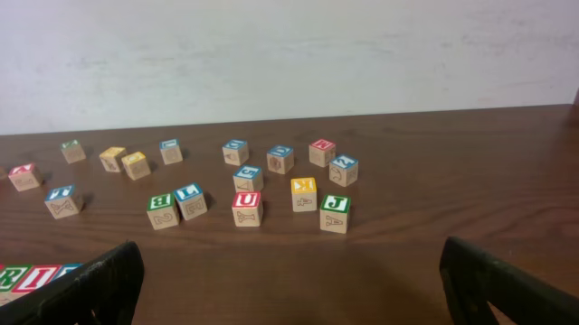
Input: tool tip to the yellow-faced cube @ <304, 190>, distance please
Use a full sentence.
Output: From the fingertips, the distance to the yellow-faced cube @ <304, 190> comes to 260 millimeters.
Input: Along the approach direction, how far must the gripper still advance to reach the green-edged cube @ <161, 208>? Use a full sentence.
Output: Along where the gripper points, the separation between its tips and the green-edged cube @ <161, 208> is 217 millimeters.
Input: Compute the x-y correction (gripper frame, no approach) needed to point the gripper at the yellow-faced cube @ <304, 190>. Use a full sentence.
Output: Aligning the claw with the yellow-faced cube @ <304, 190> in the gripper's frame takes 20 millimeters to the right and 109 millimeters down.
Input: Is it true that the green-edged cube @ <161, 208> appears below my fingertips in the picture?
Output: No.
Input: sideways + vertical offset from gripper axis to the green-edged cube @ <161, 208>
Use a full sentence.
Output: In the gripper's own frame, pointing the fingers straight at the green-edged cube @ <161, 208> calls for a shift of 149 millimeters to the left and 122 millimeters down.
